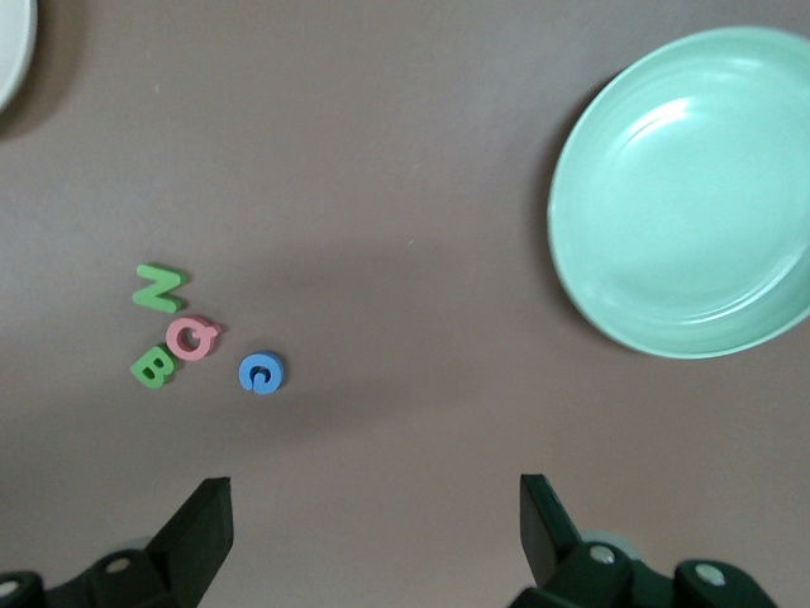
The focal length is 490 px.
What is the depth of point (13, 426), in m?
0.381
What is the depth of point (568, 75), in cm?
30.7
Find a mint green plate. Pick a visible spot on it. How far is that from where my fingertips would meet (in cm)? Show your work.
Where the fingertips would meet: at (375, 484), depth ≈ 16.4 cm
Mint green plate: at (679, 205), depth ≈ 32.0 cm
Forward = object depth - fingertip depth = 32.0 - 16.4 = 15.6 cm
Right of the fingertips ≈ 18.9 cm
Down from the fingertips ≈ -12.6 cm
Straight-line distance = sqrt(forward^2 + right^2 + down^2) = sqrt(15.6^2 + 18.9^2 + (-12.6)^2) = 27.6 cm
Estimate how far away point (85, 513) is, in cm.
39.9
